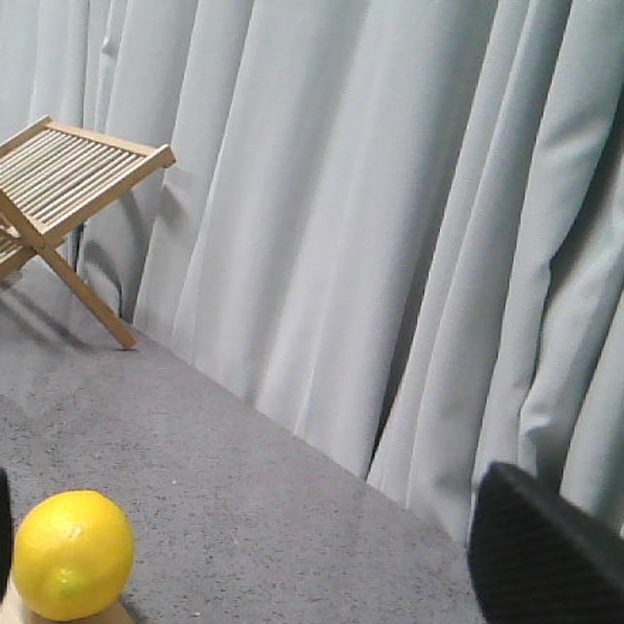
Operator: If a hook dragged the lemon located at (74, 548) horizontally until it lined up with the picture's centre, would it move left or right?
Robot: Right
Operator: If the two vertical halves of the frame changed places, would the lemon be found to the right of the centre line?
Robot: Yes
